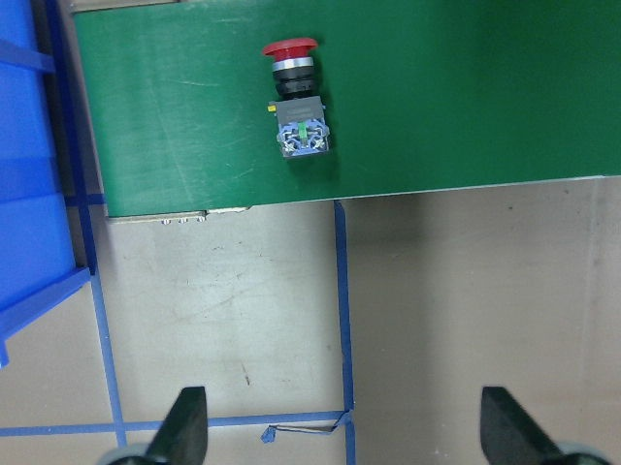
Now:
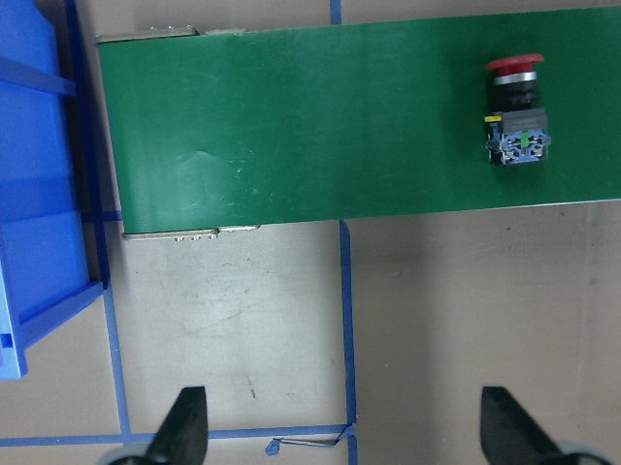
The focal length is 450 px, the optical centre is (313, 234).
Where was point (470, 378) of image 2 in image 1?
[470, 363]
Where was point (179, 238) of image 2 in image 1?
[165, 221]
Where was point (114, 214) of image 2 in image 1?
[98, 197]
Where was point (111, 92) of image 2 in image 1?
[88, 66]
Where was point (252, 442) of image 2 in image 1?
[248, 429]
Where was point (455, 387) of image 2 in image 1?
[455, 371]
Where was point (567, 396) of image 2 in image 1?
[569, 380]
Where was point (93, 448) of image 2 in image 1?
[85, 437]
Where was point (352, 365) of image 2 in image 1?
[349, 350]
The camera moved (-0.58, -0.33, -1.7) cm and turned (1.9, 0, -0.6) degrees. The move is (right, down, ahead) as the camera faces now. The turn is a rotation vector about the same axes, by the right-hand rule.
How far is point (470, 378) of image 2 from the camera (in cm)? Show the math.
Same point in image 1: (470, 363)
Lens distortion: small
Corrected for the turn = (470, 363) rotated by (-1.9, 0, 0.6) degrees = (470, 381)
Shift in y = 381 - 378 = 3 px, too small to triangulate
Estimated depth: about 46.5 cm
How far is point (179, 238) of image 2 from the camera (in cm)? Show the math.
Same point in image 1: (165, 221)
Lens distortion: small
Corrected for the turn = (165, 221) rotated by (-1.9, 0, 0.6) degrees = (165, 234)
Shift in x = 165 - 179 = -14 px
Pixels from centre = 165 - 313 = -148 px
Depth = (focal length * move right - pixels from centre * move ahead) / shift = (450 * (-0.58) - (-148) * (-1.7)) / (-14) = (-261 - 251.6) / (-14) = -512.6 / (-14) = 36.6 cm
